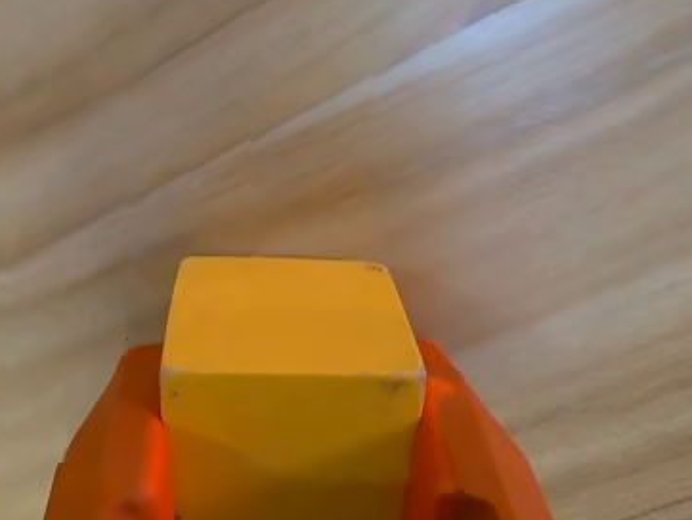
Question: What's the front-to-back distance from point [274, 314] to point [578, 519], relative to the camera? Answer in centimeters.
Answer: Approximately 4.8cm.

Question: What's the front-to-back distance from point [230, 312] to point [576, 446], relative to the camera? Answer in centimeters.
Answer: Approximately 4.0cm.

Question: What's the front-to-back distance from the yellow cube located at [289, 369] to point [654, 274], relative to the camera? Answer in centimeters.
Answer: Approximately 3.5cm.

Question: How far do you reckon point [75, 498] is from the yellow cube located at [289, 369]? Answer in centimeters.
Answer: Approximately 3.5cm.

Question: Please report the distance between the lens and point [195, 450]. Answer in centimeters.
Answer: Approximately 11.4cm.

Question: Depth estimate for point [75, 498], please. Answer in centimeters.
Answer: Approximately 9.6cm.

